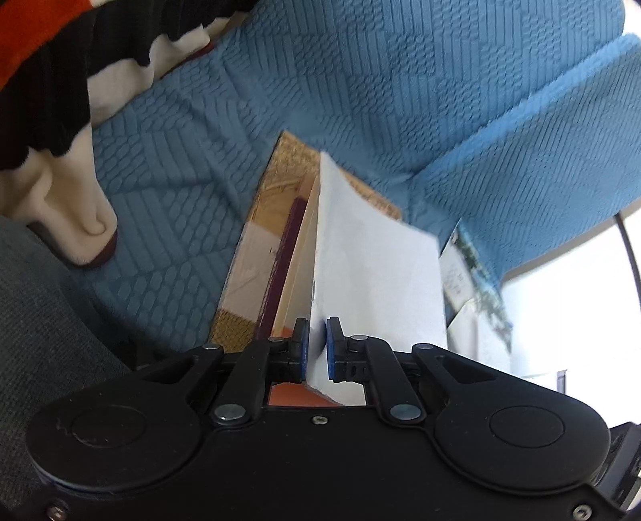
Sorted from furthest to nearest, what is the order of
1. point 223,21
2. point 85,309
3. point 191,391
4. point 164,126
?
point 223,21 → point 164,126 → point 85,309 → point 191,391

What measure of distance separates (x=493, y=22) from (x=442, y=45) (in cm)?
8.7

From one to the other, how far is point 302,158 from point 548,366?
68.0cm

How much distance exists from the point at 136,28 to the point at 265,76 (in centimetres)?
21.7

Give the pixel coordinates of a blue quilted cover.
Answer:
(361, 100)

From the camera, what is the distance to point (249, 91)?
304mm

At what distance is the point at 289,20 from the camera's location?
0.308m

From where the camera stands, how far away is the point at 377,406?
0.205 ft

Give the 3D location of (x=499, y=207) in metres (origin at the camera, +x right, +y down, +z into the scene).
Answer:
(0.333, -0.081, 0.481)

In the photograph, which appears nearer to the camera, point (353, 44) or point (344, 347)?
point (344, 347)

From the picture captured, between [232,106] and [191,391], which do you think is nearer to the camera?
[191,391]

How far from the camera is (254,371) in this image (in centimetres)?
7.7

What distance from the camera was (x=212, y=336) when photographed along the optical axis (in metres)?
0.192

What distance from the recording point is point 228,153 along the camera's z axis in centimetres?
25.6

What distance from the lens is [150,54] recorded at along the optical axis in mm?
197

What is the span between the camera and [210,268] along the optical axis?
212 millimetres

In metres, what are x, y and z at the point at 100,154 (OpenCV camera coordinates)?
(-0.173, -0.076, 0.177)

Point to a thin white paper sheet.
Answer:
[373, 277]

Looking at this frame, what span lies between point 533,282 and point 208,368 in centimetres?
79.0
